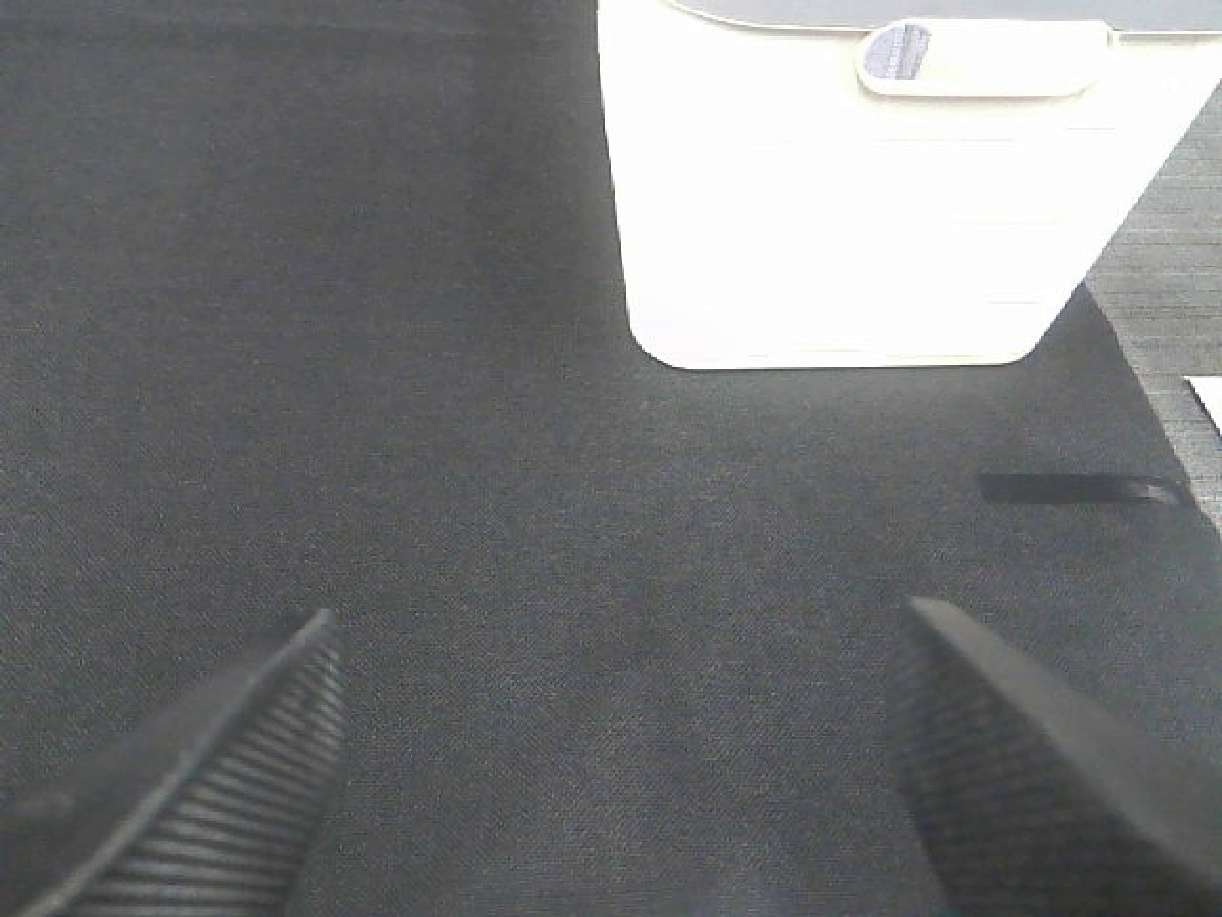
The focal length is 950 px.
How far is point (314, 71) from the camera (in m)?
0.626
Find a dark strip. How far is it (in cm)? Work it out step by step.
Pixel: (1070, 488)
Edge pixels: (980, 488), (1188, 490)
Size in the image = √((1188 - 980)² + (490 - 488)²) = 208 px
Actual size ≈ 9.5 cm
Depth = focal length · actual size / size in the image = 950 · 9.5 / 208 = 43.4 cm
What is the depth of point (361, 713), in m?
0.351
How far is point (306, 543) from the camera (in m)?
0.396
